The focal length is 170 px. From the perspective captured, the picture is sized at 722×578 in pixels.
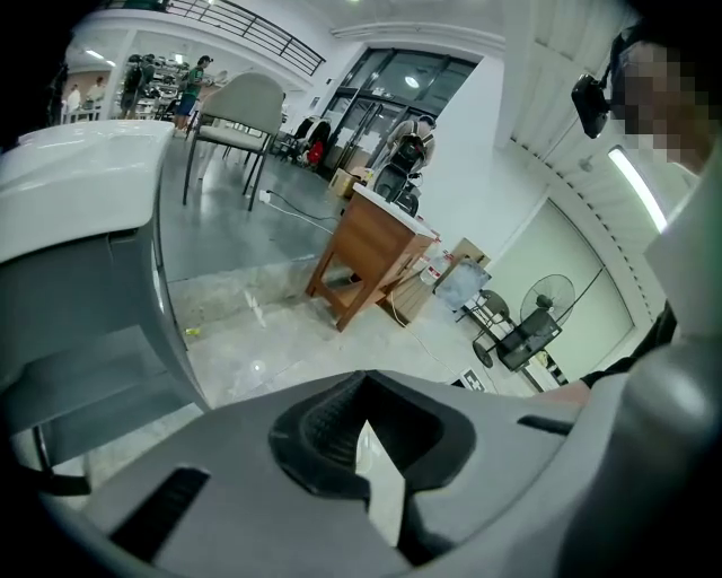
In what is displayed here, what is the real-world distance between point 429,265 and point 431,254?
180mm

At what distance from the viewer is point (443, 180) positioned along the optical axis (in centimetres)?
264.6

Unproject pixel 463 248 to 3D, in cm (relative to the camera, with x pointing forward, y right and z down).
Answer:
(274.8, 178.8, -65.1)

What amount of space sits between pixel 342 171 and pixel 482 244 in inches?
117.68

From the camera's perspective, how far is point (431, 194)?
9.256ft

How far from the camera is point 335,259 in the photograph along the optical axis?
1.176 m

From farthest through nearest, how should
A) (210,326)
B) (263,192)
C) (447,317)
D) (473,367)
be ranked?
(447,317)
(473,367)
(263,192)
(210,326)

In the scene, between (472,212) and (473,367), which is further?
(472,212)

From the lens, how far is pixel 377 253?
0.828 meters

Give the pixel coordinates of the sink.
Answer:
(80, 186)

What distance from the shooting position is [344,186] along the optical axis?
3.032 m

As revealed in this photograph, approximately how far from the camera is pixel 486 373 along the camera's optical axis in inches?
67.44

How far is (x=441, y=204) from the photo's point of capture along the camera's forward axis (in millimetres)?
2780

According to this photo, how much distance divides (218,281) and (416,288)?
80.20 inches

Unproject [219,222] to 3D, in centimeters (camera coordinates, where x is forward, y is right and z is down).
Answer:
(75.7, -79.6, -34.9)

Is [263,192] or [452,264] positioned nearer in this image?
[263,192]

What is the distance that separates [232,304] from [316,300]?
558 millimetres

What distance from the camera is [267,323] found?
2.783 ft
